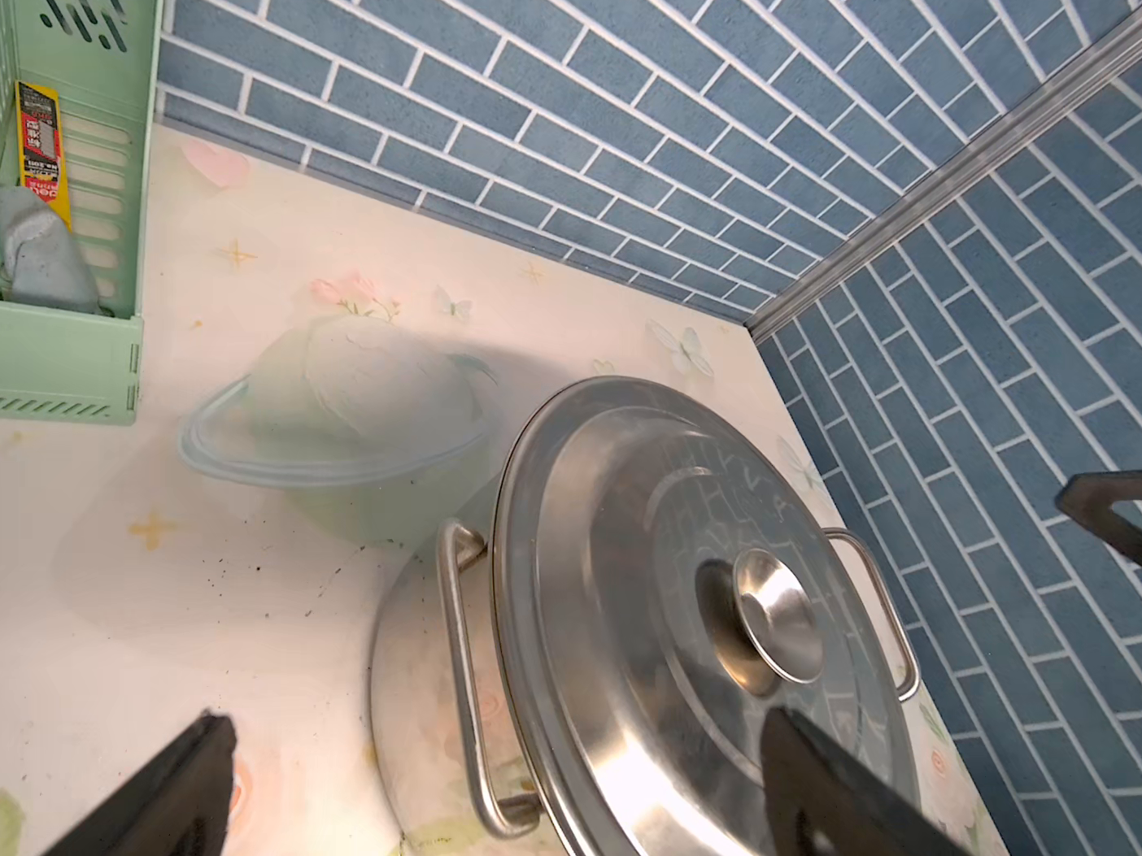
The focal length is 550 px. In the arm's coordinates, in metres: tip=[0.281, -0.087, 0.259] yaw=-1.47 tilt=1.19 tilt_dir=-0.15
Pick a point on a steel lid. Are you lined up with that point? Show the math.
Steel lid: at (647, 516)
Spot straight below the gripper: (223, 810)
Error right in the picture ≈ 0.114 m
Error up in the picture ≈ 0.093 m
Picture right, in the arm's axes = (cos(yaw), sin(yaw)) = (cos(-1.47), sin(-1.47)) = (0.101, -0.995)
Picture up, in the arm's axes = (-sin(yaw), cos(yaw)) = (0.995, 0.101)
Move = error right × picture right + error up × picture up = 0.114 × (0.101, -0.995) + 0.093 × (0.995, 0.101) = (0.104, -0.104) m
New position = tip + move = (0.281, -0.087) + (0.104, -0.104) = (0.385, -0.191) m
Length of the move = √(0.104² + (-0.104)²) = 0.147 m
Lined up (within 0.02 m)? 0.147 ≥ 0.02, so no
